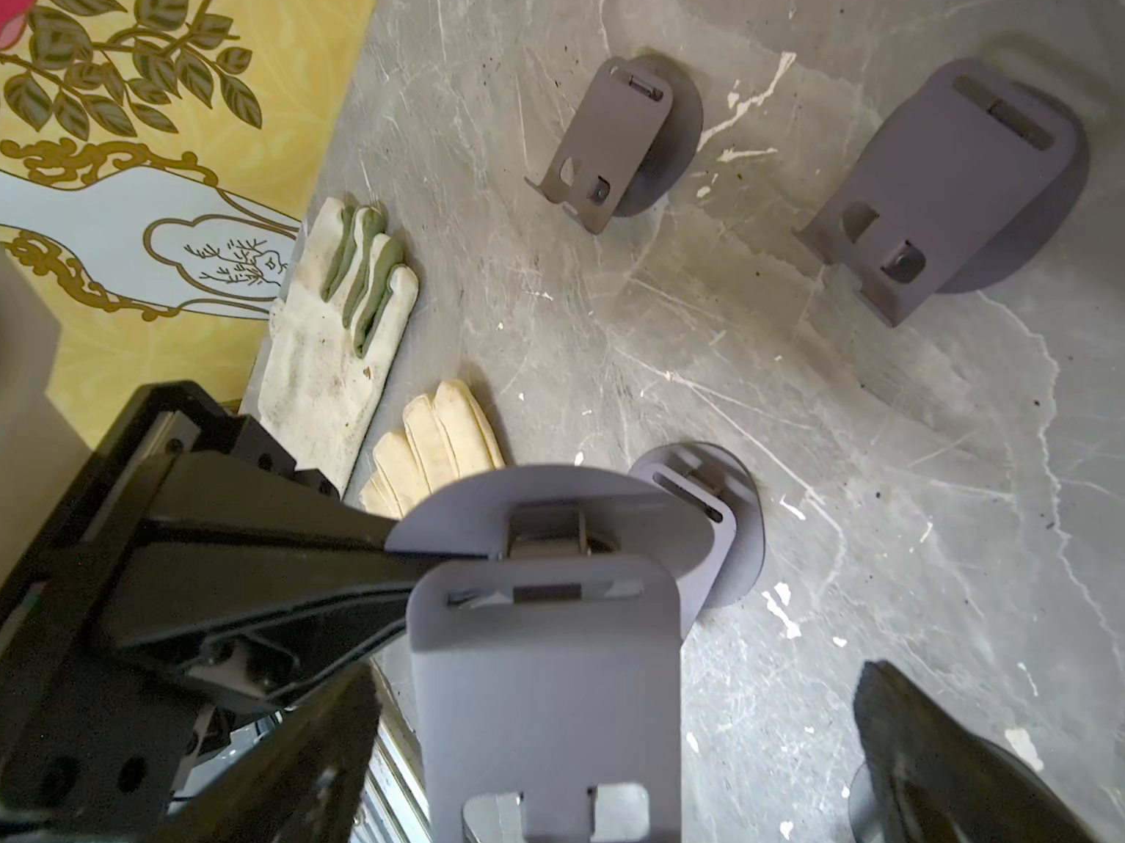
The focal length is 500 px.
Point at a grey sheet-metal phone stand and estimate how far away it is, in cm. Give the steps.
Position in the image: (961, 188)
Endpoints: (882, 124), (1025, 263)
Span in the image = √((1025 − 882)² + (263 − 124)²) = 199 px
Actual span ≈ 7.8 cm
Depth = focal length × actual span ÷ span in the image = 500 × 7.8 ÷ 199 = 19.6 cm
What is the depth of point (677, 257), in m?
0.28
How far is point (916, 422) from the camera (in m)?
0.22
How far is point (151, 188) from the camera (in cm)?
45.9
